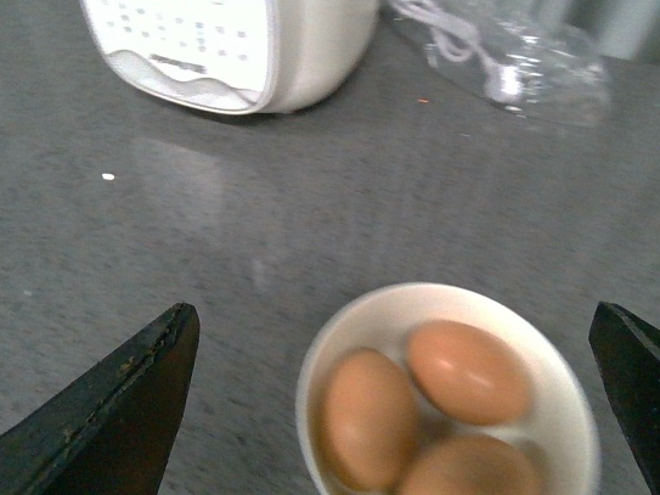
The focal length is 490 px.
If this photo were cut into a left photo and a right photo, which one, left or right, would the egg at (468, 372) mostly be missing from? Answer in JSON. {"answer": "left"}
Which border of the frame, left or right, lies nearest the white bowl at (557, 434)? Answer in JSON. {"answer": "right"}
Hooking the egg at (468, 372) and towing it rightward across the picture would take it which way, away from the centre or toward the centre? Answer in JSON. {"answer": "away from the centre"}
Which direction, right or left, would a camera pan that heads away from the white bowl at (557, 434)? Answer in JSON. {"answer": "left"}
